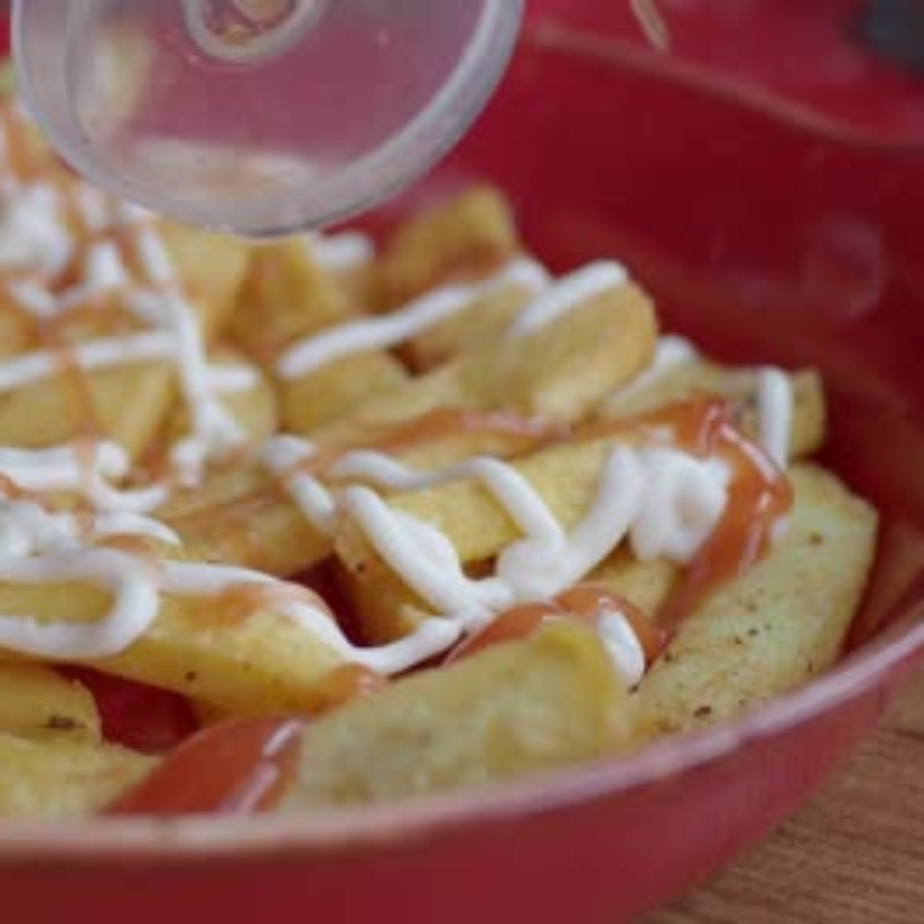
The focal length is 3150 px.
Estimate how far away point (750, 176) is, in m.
0.473
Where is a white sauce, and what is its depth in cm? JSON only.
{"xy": [103, 474], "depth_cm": 40.9}
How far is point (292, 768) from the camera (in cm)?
33.4
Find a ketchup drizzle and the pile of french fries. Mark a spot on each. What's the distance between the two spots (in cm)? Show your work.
Ketchup drizzle: at (218, 771), depth ~ 33.6 cm
Pile of french fries: at (36, 722), depth ~ 36.2 cm
Offset in the image plane ~ 2.1 cm
Depth offset = 36.2 - 33.6 = 2.6 cm
Distance = sqrt(offset in the image plane**2 + depth offset**2) = sqrt(2.1**2 + 2.6**2) = 3.3 cm
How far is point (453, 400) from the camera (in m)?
0.420
